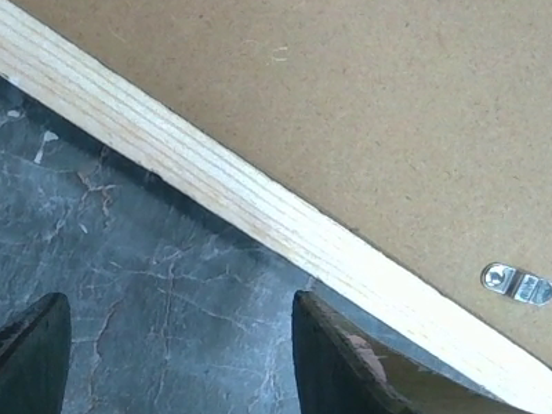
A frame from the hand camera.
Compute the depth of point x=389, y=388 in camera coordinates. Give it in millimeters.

89 mm

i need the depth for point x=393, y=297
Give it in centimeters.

16.2 cm

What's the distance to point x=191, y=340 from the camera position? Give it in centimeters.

16.9 cm

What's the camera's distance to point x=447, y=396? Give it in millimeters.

87 mm

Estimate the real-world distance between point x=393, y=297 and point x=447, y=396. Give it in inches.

3.0 in

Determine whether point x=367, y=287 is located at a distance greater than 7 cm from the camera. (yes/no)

Yes

